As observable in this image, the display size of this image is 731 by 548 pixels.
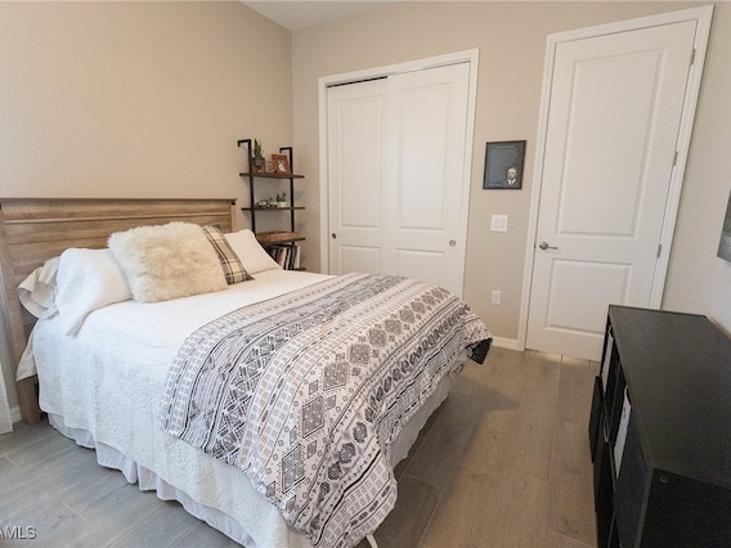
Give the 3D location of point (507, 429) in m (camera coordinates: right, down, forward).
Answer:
(0.77, 0.84, 1.97)

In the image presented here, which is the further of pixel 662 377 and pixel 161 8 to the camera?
pixel 161 8

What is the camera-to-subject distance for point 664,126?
7.68 ft

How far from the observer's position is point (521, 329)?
297cm

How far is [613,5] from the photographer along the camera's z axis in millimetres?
2357

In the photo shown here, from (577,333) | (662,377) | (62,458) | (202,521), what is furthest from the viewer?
(577,333)

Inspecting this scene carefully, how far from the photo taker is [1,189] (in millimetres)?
1766

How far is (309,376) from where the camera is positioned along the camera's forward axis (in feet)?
3.55

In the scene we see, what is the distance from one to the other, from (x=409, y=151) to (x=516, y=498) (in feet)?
8.53

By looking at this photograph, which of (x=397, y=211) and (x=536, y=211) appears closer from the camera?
(x=536, y=211)

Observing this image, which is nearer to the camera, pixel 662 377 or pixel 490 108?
pixel 662 377

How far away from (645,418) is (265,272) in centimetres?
225

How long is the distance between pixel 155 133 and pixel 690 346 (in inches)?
121

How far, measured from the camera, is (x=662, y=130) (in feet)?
7.72

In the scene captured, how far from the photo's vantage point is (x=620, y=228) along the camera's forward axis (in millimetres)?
2552

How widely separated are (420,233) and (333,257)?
966mm

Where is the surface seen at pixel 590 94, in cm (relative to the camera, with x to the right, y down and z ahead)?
(153, -123, 250)

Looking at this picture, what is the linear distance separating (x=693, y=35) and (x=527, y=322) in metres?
2.07

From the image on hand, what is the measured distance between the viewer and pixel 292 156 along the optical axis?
362 cm

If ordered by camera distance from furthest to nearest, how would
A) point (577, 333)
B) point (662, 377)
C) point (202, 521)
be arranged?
point (577, 333), point (202, 521), point (662, 377)

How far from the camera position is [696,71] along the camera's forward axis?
2214mm

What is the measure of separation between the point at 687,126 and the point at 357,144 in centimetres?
237

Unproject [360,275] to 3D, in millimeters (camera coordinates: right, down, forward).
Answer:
(-31, 12, 2293)
